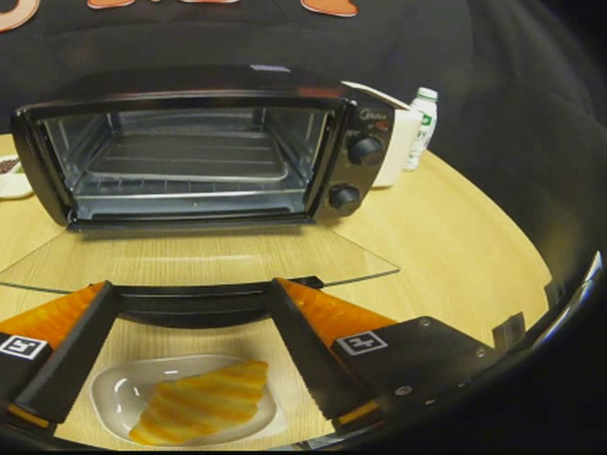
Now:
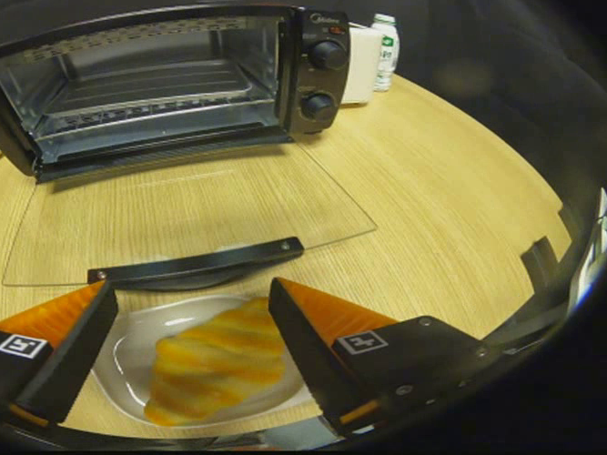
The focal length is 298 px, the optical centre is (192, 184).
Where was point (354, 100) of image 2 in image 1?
[381, 184]
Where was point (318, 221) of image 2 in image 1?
hidden
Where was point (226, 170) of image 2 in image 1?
[247, 246]
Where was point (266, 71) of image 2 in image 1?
[303, 158]
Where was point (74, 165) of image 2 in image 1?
[106, 223]
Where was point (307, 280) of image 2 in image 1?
hidden
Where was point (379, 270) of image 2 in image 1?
hidden
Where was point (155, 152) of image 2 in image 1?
[185, 222]
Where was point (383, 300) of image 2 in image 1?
hidden
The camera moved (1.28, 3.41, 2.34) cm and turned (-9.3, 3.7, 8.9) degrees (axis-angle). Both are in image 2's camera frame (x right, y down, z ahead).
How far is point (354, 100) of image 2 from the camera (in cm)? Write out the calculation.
Same point in image 1: (381, 184)
Lens distortion: too large to triangulate
Depth by eye ≈ 39.1 cm
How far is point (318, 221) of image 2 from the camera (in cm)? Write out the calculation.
Same point in image 1: hidden, so can't triangulate
Depth by eye ≈ 25.0 cm
